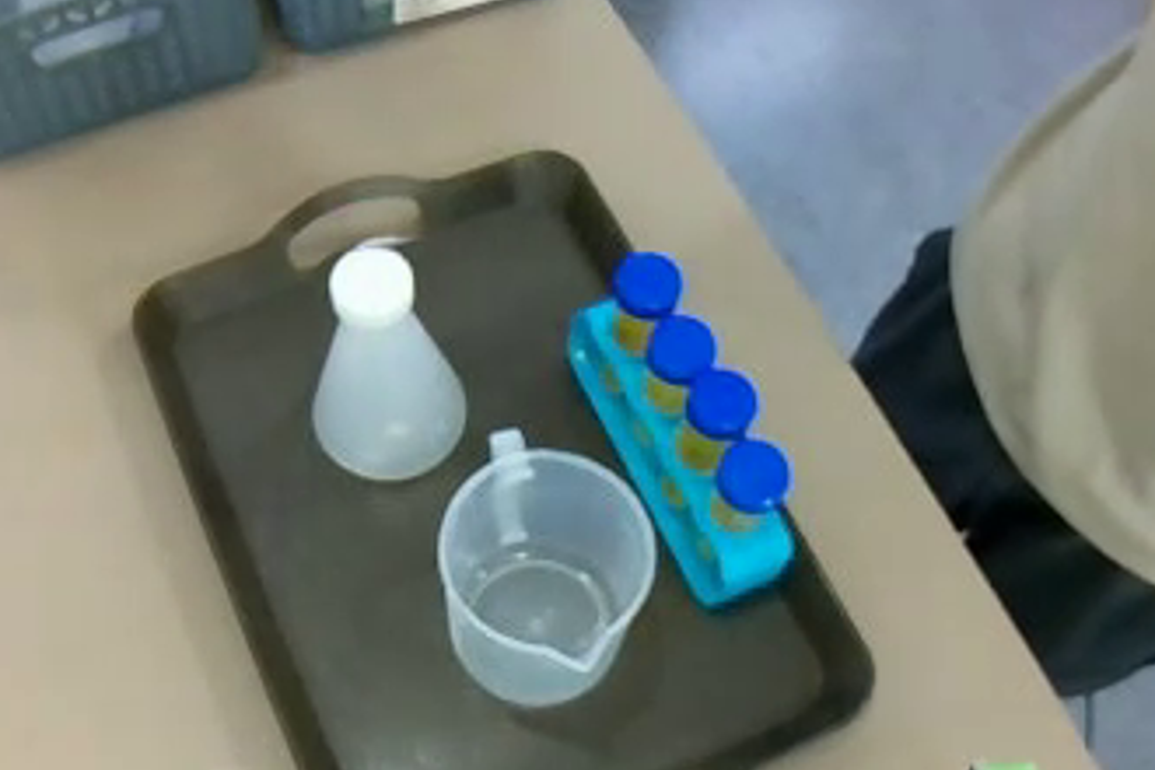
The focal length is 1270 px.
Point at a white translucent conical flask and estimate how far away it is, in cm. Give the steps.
Pixel: (393, 400)
Edges: (327, 364), (449, 364)
Size in the image = 449 - 327 = 122 px
Physical size ≈ 6.3 cm
Distance from the camera = focal length * physical size / size in the image = 1270 * 6.3 / 122 = 65.6 cm
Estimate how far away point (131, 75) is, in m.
0.75
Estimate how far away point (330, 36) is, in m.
0.82
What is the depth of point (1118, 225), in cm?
63.7
